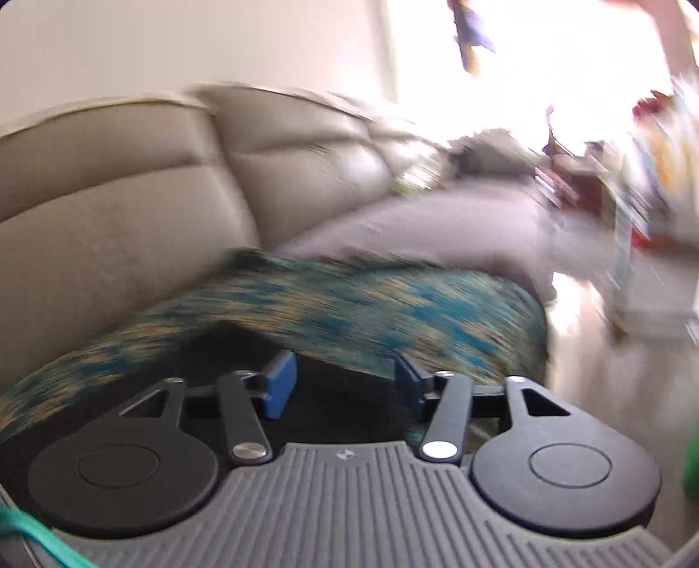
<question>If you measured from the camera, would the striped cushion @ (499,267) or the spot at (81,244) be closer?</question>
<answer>No striped cushion in this image.</answer>
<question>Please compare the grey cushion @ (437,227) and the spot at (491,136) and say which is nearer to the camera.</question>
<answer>grey cushion @ (437,227)</answer>
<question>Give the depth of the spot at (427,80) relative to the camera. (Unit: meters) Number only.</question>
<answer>1.944</answer>
